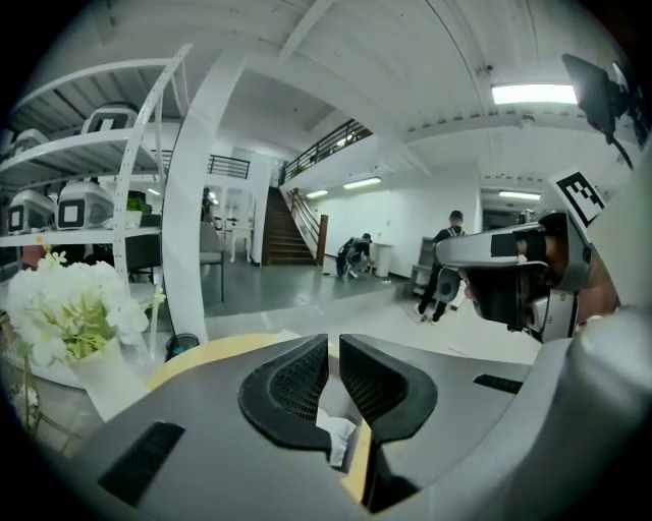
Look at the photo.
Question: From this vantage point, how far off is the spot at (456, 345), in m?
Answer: 1.375

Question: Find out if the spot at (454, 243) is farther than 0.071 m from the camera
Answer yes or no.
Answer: Yes.

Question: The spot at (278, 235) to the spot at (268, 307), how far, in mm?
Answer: 2879

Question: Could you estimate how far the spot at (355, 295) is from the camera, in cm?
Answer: 207.2

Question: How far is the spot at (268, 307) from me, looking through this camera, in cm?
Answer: 143.7

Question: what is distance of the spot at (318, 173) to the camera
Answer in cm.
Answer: 382.7

